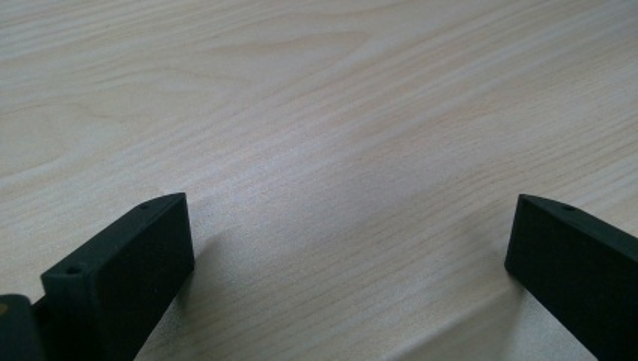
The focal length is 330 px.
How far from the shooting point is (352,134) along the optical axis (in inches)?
5.63

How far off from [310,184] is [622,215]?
0.124 metres

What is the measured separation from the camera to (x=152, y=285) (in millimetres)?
73

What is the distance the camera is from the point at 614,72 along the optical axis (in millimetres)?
160

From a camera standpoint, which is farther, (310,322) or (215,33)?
(215,33)

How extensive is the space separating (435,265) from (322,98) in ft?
0.284

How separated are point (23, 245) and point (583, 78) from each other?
0.830 feet

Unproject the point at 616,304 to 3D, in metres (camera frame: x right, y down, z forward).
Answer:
(0.059, 0.025, 0.064)

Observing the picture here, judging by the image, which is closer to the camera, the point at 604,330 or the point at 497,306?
the point at 604,330

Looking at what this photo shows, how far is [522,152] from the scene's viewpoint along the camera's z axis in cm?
14.0

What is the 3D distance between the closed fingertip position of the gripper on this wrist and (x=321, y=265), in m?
0.026

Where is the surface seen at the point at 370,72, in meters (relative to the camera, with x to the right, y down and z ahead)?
(0.026, -0.052, 0.158)

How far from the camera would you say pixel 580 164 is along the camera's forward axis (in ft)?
0.452

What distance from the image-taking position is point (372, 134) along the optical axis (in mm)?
143

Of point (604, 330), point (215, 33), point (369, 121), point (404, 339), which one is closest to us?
point (604, 330)

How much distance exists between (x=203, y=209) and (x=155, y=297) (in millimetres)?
55

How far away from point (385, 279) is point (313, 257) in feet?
0.088

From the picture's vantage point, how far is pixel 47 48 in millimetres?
163

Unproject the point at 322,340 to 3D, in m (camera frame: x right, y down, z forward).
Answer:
(0.002, 0.053, 0.106)

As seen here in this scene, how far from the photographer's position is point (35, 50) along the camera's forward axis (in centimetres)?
16.3

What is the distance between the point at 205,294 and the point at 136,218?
0.050 metres

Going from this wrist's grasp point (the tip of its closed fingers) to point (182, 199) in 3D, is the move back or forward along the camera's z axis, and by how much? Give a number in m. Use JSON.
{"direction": "back", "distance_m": 0.026}

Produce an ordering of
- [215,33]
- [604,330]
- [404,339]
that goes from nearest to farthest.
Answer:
1. [604,330]
2. [404,339]
3. [215,33]

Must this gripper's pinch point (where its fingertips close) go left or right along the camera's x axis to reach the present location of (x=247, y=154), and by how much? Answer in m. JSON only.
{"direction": "left", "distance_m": 0.040}

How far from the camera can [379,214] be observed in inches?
4.99

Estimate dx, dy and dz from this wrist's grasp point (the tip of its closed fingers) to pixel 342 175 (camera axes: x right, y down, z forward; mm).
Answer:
(-1, -9, 22)

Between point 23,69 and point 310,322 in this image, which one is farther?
point 23,69
